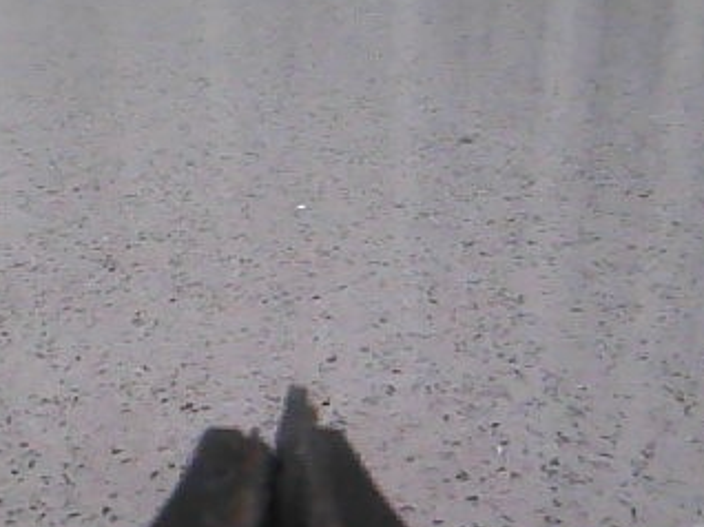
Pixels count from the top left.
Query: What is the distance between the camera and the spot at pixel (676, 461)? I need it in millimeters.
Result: The camera is 241 millimeters from the spot at pixel (676, 461).
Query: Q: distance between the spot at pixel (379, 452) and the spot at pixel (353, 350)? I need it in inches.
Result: They're about 1.7 inches apart.
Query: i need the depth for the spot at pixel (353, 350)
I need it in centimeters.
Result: About 28.1 centimeters from the camera.
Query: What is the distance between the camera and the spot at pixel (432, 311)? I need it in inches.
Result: It's roughly 11.8 inches from the lens.
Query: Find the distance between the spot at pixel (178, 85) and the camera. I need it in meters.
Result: Depth: 0.482 meters.
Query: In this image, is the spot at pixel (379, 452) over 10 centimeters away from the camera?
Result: yep
